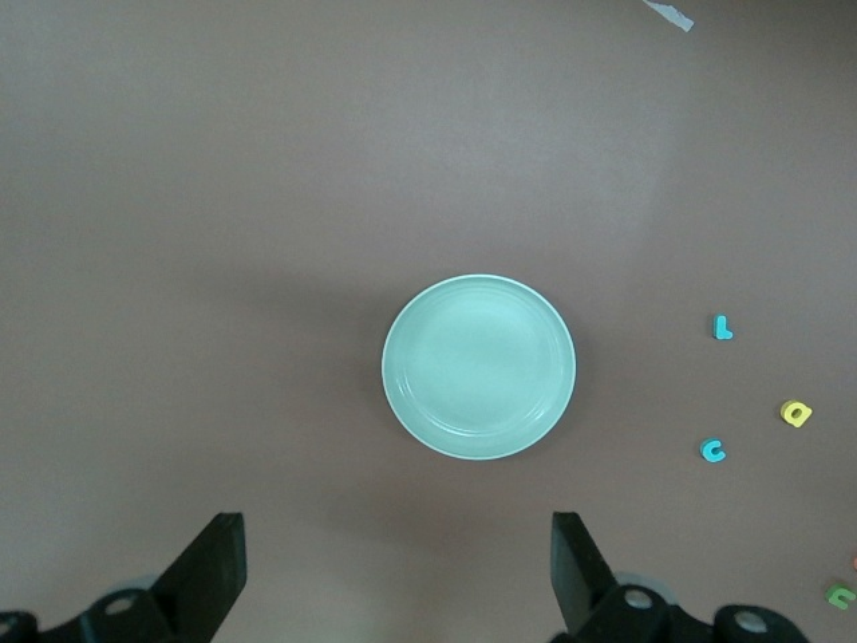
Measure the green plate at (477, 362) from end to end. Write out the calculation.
Physical size ≈ 19.7 cm
Opposite edges: (382, 367), (575, 367)
Size in pixels = 575 - 382 = 193 px
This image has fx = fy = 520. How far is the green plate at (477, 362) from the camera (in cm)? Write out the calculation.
Depth = focal length · physical size / size in pixels = 520 · 19.7 / 193 = 53.1 cm
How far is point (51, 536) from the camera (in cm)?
62.2
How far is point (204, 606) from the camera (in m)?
0.123
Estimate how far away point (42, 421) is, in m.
0.592
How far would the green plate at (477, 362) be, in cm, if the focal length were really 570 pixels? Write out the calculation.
Depth = focal length · physical size / size in pixels = 570 · 19.7 / 193 = 58.2 cm
